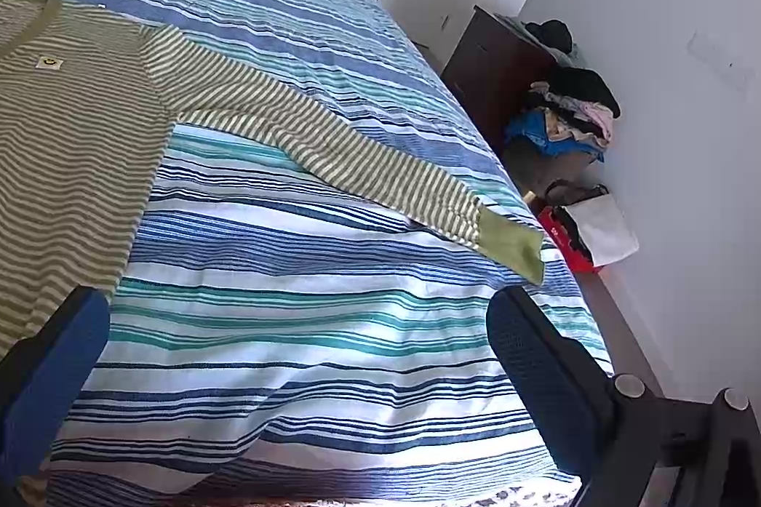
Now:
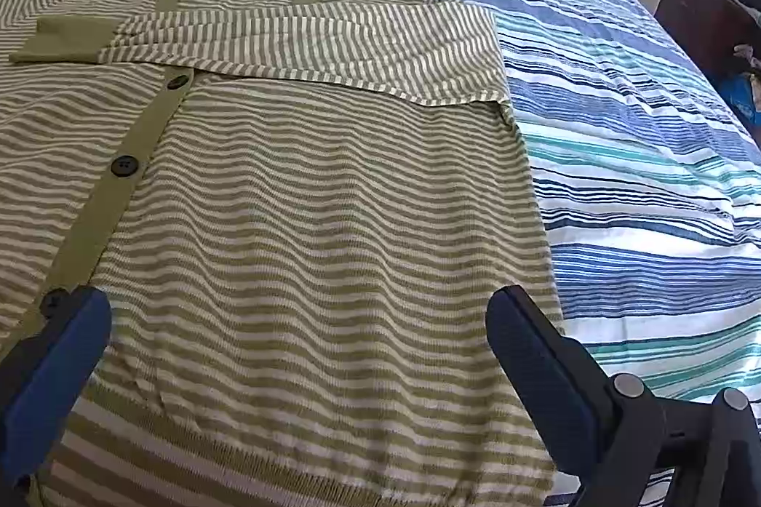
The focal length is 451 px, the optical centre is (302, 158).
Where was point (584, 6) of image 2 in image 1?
[322, 37]
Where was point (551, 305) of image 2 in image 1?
[123, 249]
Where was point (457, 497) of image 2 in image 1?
hidden
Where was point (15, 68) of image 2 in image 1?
out of view
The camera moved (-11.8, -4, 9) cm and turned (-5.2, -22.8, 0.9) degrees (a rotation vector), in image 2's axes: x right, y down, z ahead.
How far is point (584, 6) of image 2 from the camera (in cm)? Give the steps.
Same point in image 1: (322, 37)
Lens distortion: too large to triangulate
Depth by eye ≈ 56.6 cm
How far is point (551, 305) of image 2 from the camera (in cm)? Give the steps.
Same point in image 1: (123, 249)
Lens distortion: too large to triangulate
Depth by eye ≈ 18.3 cm
